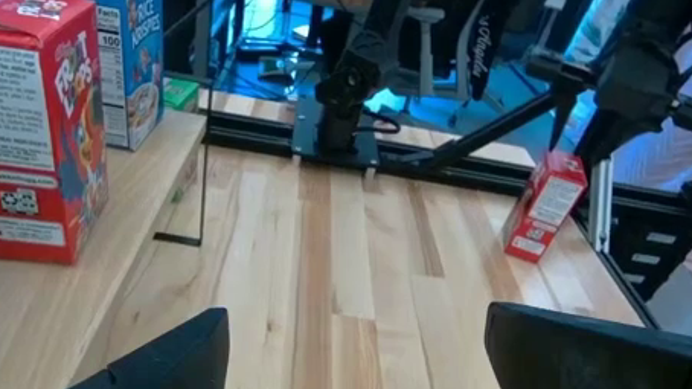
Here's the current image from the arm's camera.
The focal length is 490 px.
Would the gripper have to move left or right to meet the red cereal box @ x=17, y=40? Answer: I'm going with left.
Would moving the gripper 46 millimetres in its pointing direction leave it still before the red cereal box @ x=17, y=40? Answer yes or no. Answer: yes
